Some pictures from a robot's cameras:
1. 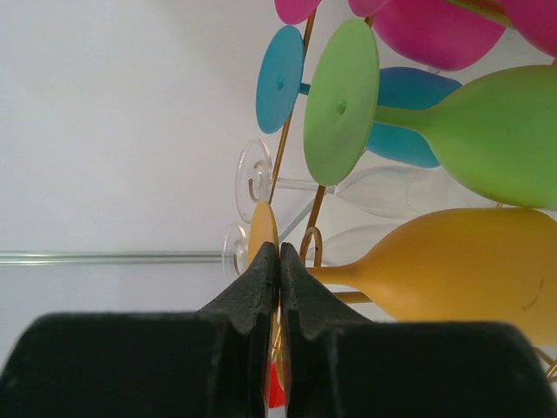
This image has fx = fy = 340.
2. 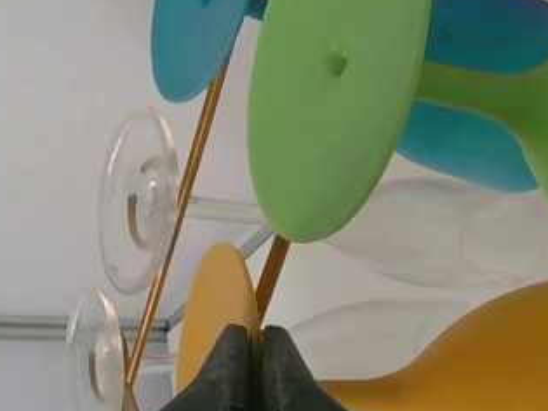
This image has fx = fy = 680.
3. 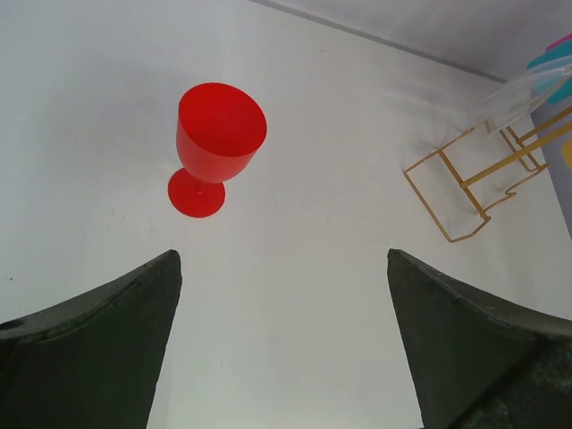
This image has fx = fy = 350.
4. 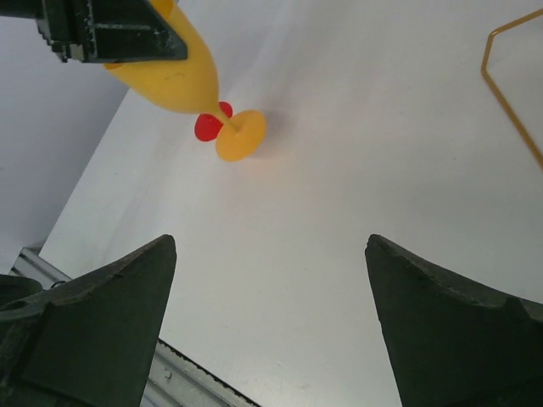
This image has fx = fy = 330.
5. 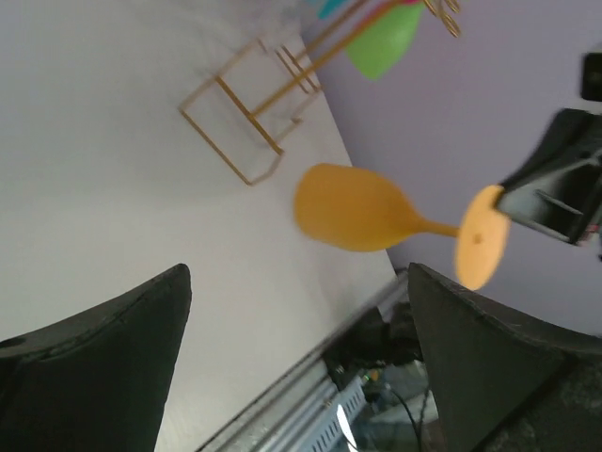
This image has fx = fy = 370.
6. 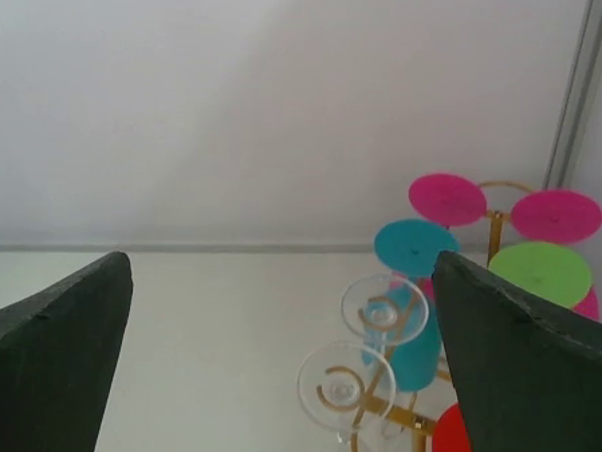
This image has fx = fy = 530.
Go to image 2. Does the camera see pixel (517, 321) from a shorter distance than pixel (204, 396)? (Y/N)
N.

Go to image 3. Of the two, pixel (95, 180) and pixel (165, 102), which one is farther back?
Pixel (165, 102) is further away.

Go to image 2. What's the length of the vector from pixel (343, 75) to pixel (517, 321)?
That's roughly 0.080 metres.

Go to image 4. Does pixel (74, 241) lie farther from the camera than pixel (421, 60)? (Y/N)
Y.

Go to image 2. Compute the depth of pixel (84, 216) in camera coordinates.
The depth is 0.788 metres.

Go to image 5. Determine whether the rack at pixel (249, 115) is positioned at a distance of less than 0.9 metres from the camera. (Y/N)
Y.

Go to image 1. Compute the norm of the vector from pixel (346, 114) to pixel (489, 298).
Roughly 0.111 metres in a straight line.

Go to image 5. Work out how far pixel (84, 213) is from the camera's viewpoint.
Depth: 0.370 metres.

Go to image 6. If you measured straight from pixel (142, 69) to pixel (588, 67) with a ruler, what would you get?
Roughly 0.637 metres.

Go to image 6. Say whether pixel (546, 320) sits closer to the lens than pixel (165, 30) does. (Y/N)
Y.

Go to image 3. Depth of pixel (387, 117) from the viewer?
Estimated at 0.653 metres.

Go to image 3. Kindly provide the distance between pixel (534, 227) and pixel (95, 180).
Roughly 0.808 metres.

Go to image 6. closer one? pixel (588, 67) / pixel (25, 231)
Pixel (588, 67) is closer to the camera.

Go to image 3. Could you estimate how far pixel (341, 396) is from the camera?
Somewhere near 0.449 metres.

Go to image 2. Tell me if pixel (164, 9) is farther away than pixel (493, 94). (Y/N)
Y.

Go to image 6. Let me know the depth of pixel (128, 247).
It's 1.008 metres away.

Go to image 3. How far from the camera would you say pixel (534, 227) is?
About 0.718 metres from the camera.

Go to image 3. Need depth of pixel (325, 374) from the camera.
Maybe 0.450 metres.

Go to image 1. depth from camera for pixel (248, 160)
0.286 metres.

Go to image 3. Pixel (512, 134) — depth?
Depth: 0.783 metres.

